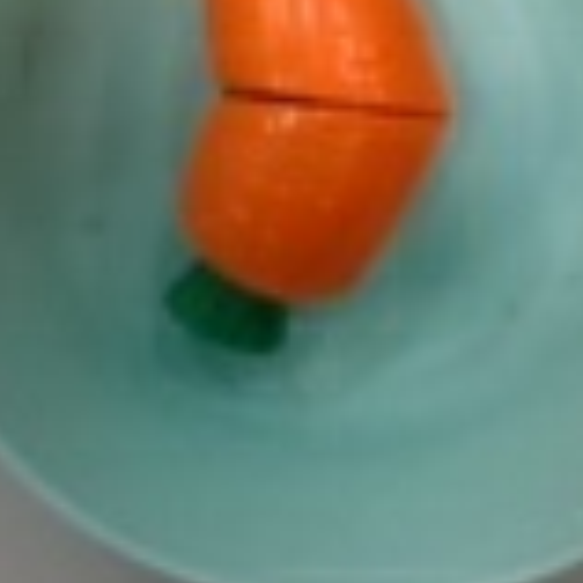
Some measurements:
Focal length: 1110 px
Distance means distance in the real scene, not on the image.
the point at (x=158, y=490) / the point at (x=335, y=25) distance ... 7cm
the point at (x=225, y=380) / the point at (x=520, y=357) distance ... 5cm
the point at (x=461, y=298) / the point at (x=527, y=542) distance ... 5cm
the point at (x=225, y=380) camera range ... 19cm
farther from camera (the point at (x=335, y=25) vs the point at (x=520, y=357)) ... The point at (x=520, y=357)
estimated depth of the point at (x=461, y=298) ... 20cm
